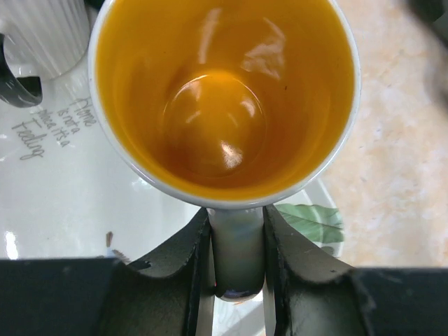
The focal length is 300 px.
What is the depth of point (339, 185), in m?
0.29
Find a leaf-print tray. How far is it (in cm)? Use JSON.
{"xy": [239, 318], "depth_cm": 24.3}
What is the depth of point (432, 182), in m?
0.33
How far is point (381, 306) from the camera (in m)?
0.03
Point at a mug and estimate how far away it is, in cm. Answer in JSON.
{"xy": [224, 77], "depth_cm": 15.2}
